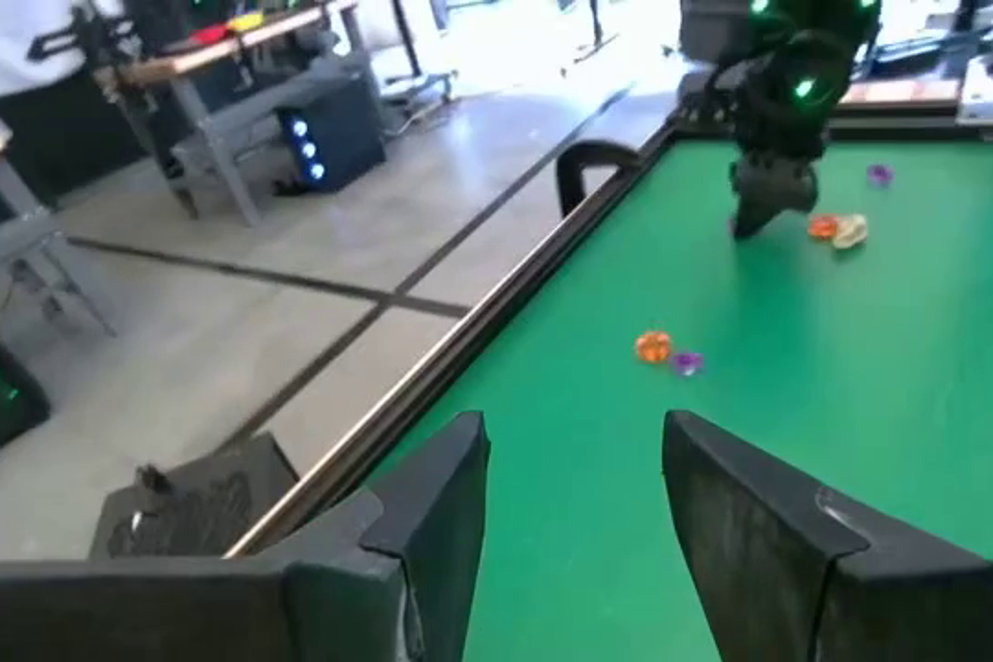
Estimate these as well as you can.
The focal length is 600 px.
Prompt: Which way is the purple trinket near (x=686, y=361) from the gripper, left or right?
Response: Right.

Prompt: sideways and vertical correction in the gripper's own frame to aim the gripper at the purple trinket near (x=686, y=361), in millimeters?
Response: Right by 102 mm, down by 98 mm.

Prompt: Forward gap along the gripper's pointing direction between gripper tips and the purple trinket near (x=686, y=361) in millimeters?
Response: 277 mm.

